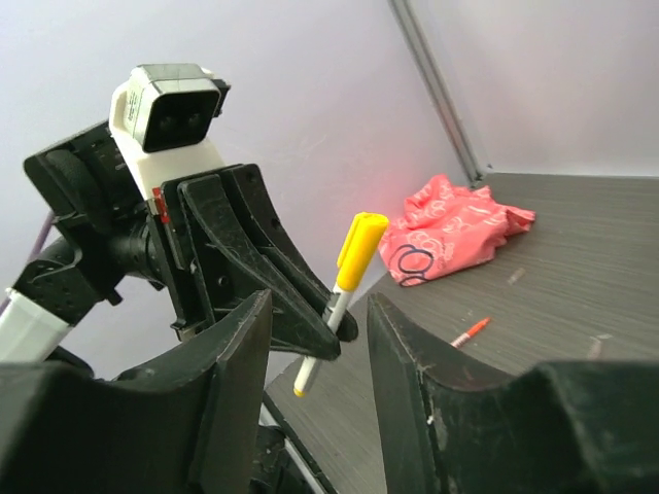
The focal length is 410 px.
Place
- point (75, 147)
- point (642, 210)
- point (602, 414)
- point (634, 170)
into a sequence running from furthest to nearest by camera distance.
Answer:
point (634, 170) > point (642, 210) > point (75, 147) > point (602, 414)

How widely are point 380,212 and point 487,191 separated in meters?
0.228

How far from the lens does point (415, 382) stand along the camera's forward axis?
0.072m

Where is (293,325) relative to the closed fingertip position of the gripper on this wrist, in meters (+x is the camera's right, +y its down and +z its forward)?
(-0.014, 0.022, 0.066)

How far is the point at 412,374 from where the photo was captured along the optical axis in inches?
2.96

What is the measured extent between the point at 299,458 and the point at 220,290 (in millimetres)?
478

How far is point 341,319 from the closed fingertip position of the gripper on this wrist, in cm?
6.3

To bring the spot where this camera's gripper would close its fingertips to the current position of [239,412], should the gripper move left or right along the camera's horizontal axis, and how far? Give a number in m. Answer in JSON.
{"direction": "left", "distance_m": 0.018}

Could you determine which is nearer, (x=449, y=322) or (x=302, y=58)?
(x=449, y=322)

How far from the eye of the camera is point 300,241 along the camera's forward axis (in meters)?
0.831

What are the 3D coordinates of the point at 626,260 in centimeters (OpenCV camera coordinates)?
(43.2, 1.3, 57.2)

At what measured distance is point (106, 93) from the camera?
2.027 feet

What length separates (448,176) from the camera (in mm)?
986

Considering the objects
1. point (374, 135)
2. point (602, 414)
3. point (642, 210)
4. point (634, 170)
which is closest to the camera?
point (602, 414)

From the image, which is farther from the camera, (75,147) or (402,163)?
(402,163)

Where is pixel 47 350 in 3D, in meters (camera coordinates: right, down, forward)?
(-0.253, 0.091, 0.367)

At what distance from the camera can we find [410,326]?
4.13 inches

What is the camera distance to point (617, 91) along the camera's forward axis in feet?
2.104

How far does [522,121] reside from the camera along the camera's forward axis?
0.816m

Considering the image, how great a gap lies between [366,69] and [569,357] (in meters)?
0.638

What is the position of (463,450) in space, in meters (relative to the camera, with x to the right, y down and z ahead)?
(0.020, 0.028, 0.056)

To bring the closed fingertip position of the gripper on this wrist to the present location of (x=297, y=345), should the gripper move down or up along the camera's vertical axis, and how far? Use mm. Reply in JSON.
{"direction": "down", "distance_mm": 33}

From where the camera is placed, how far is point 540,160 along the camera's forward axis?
84.4cm

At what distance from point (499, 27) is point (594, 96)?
0.204m

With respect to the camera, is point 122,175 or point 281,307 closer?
point 281,307

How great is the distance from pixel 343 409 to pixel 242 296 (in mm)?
469

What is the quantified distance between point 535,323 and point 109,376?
698 millimetres
